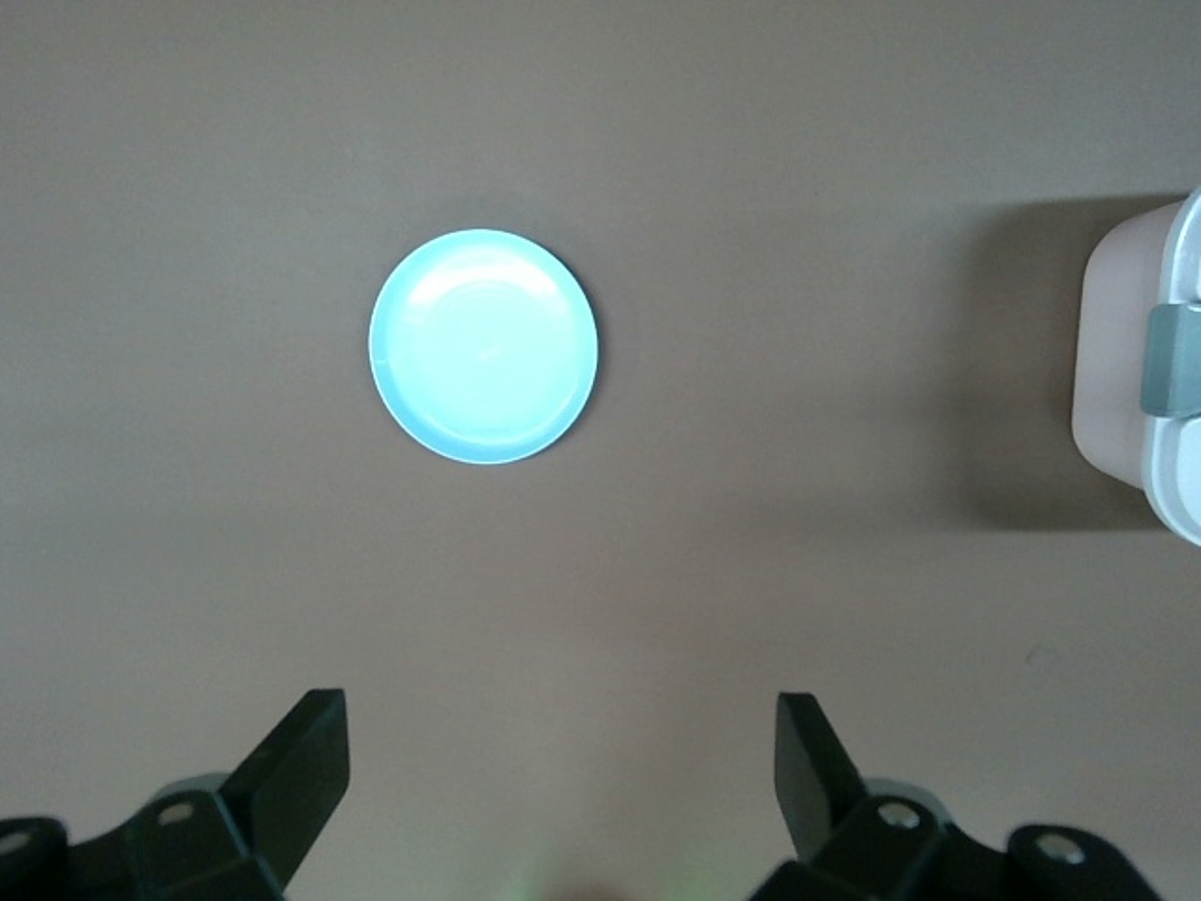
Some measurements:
For the blue plate, the width is 18.6 cm.
Of the pair the white lidded box and the blue plate, the one farther out is the blue plate.
